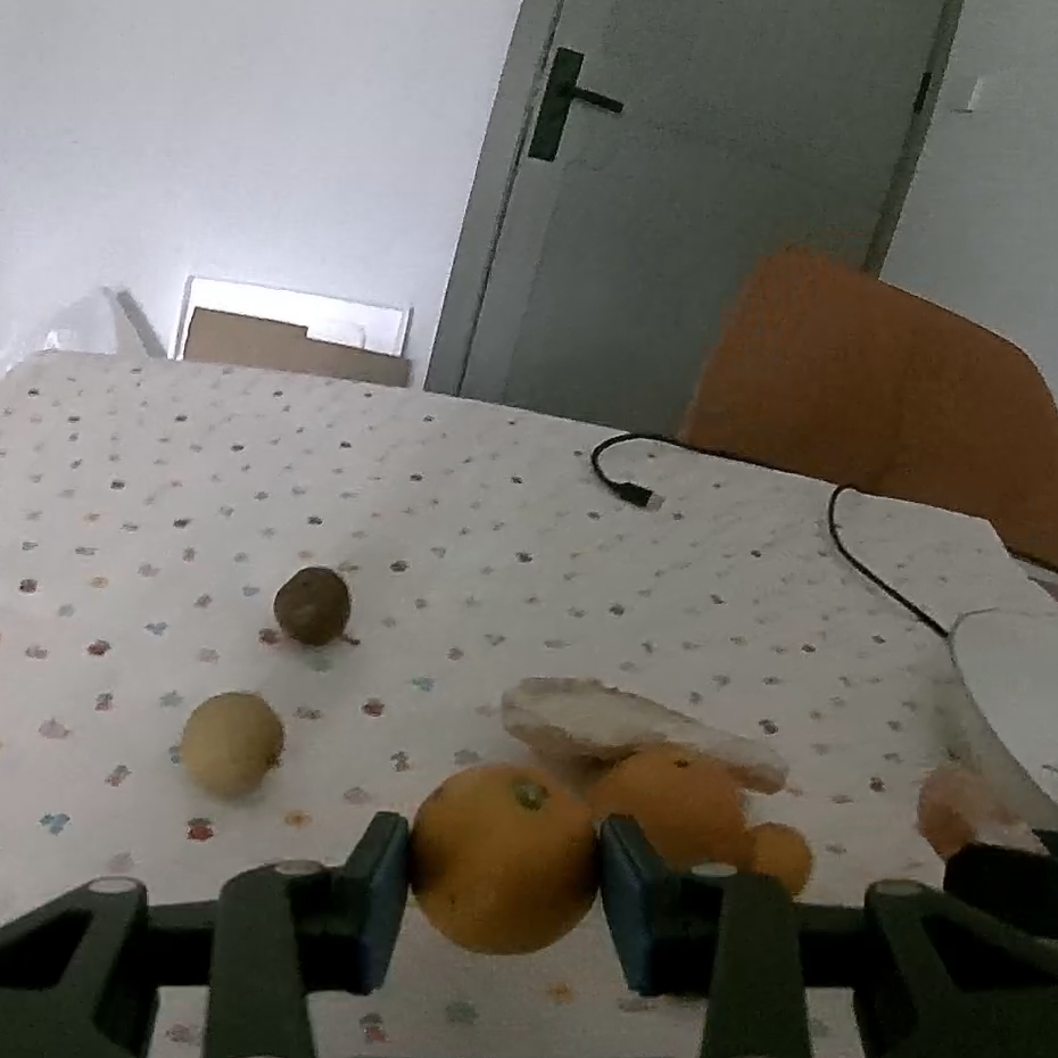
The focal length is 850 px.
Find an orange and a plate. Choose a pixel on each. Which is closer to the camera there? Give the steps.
Orange: at (503, 840), depth ≈ 13.7 cm
Plate: at (1046, 696), depth ≈ 34.4 cm
Compare the depths: 13.7 < 34.4
Closer to the camera: orange
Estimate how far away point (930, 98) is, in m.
1.350
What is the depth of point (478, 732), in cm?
25.6
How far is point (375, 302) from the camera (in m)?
1.559
